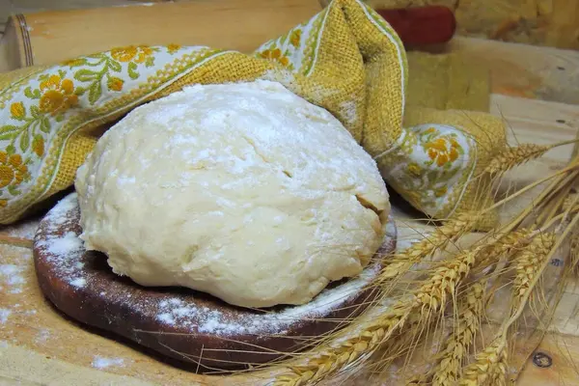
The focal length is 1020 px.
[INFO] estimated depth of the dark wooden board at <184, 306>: 27.4 inches.
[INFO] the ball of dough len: 8.6 inches.
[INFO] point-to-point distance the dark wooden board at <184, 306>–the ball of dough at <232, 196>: 3.2 inches.
